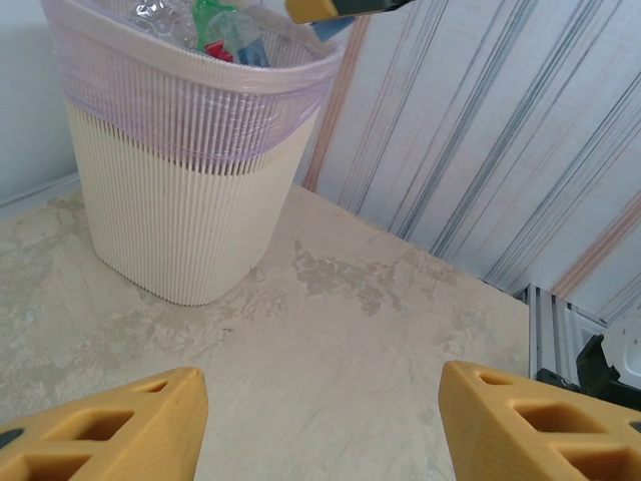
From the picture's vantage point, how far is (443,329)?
1.879ft

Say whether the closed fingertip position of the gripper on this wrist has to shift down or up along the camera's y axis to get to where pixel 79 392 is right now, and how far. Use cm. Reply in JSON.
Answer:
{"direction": "down", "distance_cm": 11.2}

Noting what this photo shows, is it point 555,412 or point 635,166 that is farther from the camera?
point 635,166

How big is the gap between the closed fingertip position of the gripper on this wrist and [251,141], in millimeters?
283

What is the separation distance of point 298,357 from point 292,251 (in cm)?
19.1

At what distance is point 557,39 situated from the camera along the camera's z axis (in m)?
0.555

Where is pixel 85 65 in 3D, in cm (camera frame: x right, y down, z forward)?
(-19.1, -14.2, 32.0)

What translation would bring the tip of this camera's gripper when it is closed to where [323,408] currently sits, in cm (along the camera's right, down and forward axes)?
(0.6, 15.2, 33.2)

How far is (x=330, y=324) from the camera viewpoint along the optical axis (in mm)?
520

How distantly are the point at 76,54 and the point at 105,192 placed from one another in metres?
0.140

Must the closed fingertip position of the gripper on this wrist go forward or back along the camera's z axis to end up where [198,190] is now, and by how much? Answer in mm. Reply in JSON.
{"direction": "forward", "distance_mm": 269}

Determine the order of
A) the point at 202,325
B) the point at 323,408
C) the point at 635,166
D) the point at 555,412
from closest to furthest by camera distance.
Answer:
the point at 555,412 → the point at 323,408 → the point at 202,325 → the point at 635,166

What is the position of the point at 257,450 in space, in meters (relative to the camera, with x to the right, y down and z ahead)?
(-0.056, 0.204, 0.373)

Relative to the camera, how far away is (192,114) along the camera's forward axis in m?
0.310

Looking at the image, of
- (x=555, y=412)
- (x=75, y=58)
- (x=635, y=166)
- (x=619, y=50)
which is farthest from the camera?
(x=635, y=166)

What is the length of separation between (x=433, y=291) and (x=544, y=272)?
0.799 ft

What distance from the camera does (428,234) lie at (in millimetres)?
779

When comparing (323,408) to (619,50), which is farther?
(619,50)

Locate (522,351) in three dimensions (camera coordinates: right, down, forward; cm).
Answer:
(31.1, 17.1, 58.6)

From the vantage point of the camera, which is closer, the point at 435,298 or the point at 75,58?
the point at 75,58

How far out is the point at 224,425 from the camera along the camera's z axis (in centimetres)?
38.3

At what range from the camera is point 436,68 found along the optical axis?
638mm

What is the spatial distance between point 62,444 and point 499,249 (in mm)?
772

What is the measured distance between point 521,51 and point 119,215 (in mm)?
601

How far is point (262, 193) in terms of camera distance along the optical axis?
0.423 m

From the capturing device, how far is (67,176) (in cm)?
62.7

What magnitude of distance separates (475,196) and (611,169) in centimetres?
20.3
